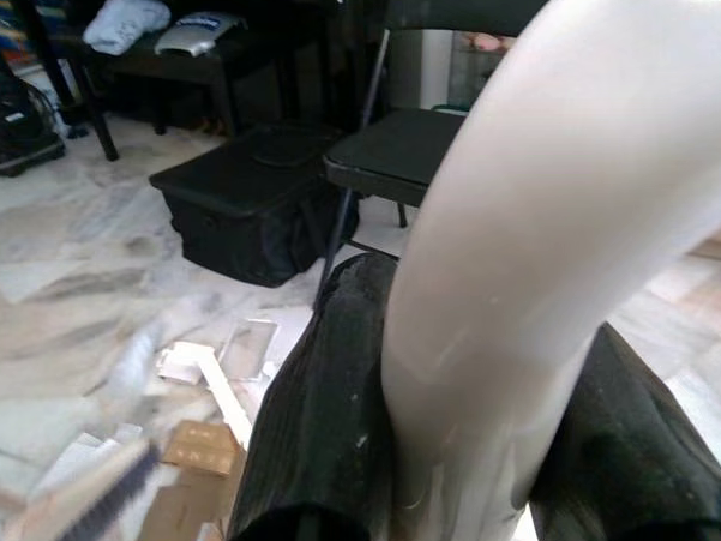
the thick white dustpan handle located at x=544, y=235 z distance from camera: 62 mm
pixel x=523, y=230 distance from lens: 63 mm
pixel x=382, y=179 camera distance: 826 mm
depth of pixel x=74, y=390: 956 mm
pixel x=287, y=306 depth value: 1113 mm
pixel x=523, y=230 to pixel x=287, y=306 dist: 1071 mm
